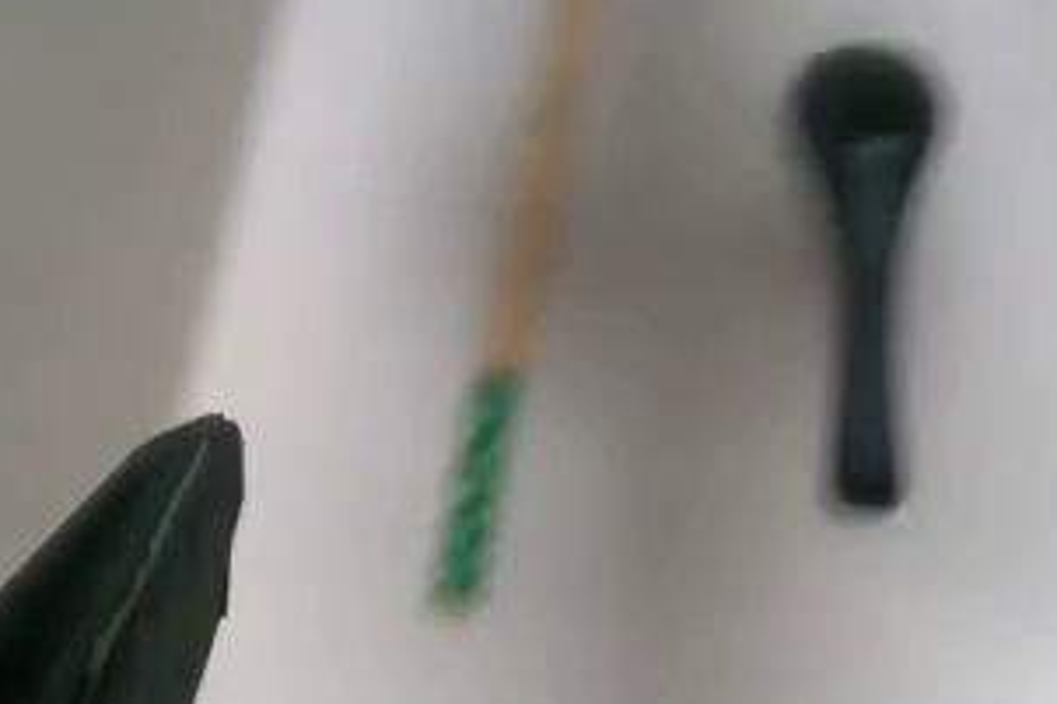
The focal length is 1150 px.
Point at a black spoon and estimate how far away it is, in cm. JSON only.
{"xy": [862, 85], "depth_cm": 34.9}
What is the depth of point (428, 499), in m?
0.363
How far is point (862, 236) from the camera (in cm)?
34.5
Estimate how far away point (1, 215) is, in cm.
26.0
